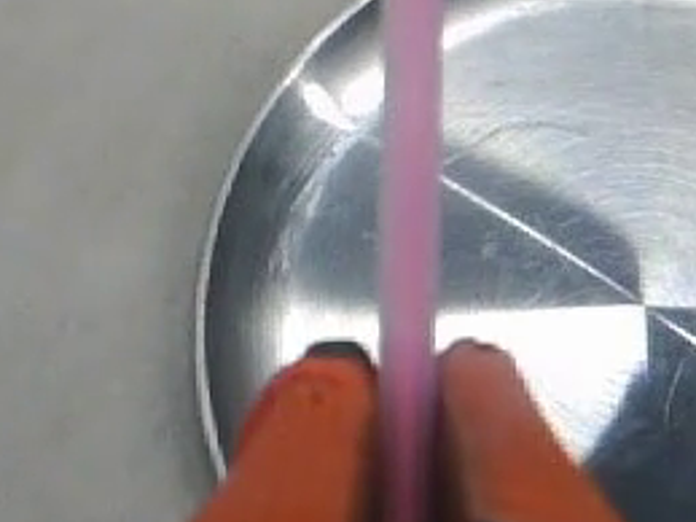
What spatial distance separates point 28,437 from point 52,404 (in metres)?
0.011

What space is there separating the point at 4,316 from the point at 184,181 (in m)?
0.067

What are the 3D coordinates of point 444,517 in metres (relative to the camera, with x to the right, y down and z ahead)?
(0.007, 0.017, 0.094)

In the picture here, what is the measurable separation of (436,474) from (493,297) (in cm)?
30.4

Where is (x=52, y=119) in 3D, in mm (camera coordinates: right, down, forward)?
(-97, -46, 435)

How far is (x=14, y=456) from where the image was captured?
39.8 centimetres

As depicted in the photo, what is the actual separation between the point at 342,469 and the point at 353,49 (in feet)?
1.120

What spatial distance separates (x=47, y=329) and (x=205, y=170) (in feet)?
0.222

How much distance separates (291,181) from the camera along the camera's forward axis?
0.416 metres

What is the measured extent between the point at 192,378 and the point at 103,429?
0.094ft

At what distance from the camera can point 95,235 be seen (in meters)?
0.419

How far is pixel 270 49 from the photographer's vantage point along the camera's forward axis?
17.16 inches

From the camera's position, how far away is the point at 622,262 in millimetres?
399

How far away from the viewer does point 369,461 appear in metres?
0.097

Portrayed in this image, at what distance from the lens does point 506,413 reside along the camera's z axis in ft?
0.335

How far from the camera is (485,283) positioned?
1.318ft

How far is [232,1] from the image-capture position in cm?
44.4

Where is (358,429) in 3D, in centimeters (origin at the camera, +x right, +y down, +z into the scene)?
(0.1, 1.2, 10.0)
